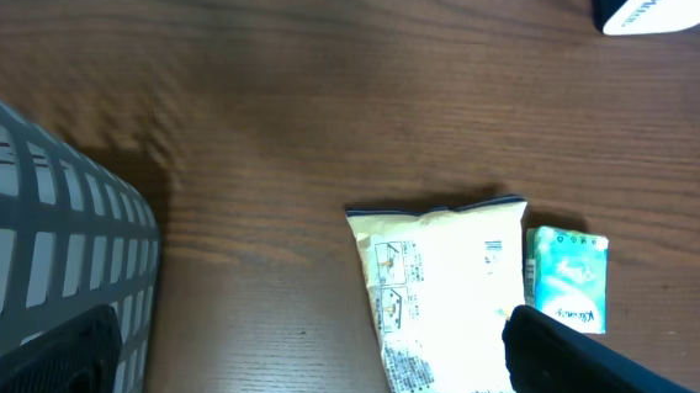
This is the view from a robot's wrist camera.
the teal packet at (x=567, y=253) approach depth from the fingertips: 0.176 m
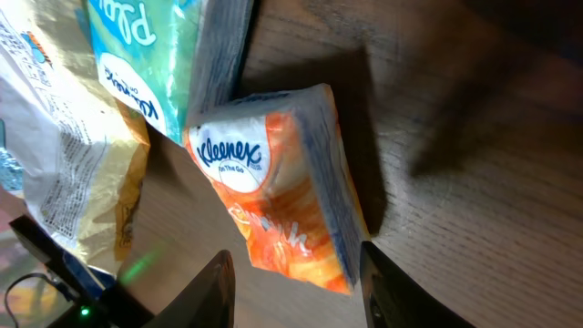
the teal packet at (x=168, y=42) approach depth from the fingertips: 0.020 m
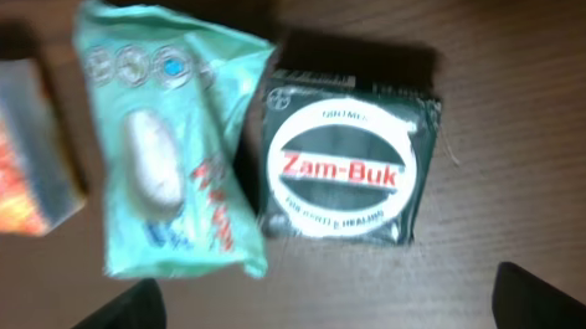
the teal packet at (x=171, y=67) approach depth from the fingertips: 0.068 m
